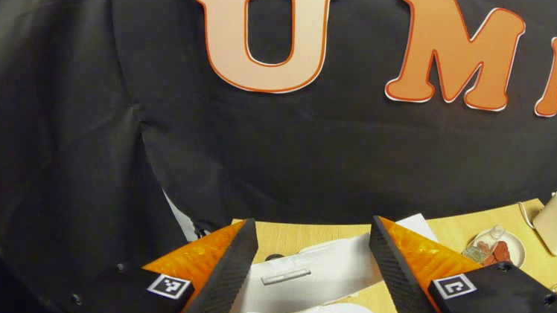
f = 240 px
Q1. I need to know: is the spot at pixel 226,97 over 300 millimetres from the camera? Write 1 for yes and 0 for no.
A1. 1

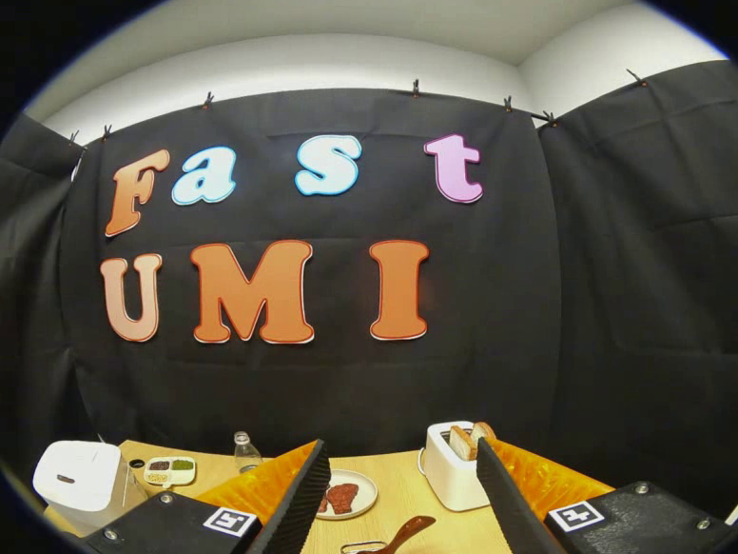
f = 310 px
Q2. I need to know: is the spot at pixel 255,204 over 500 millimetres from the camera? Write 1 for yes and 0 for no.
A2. 1

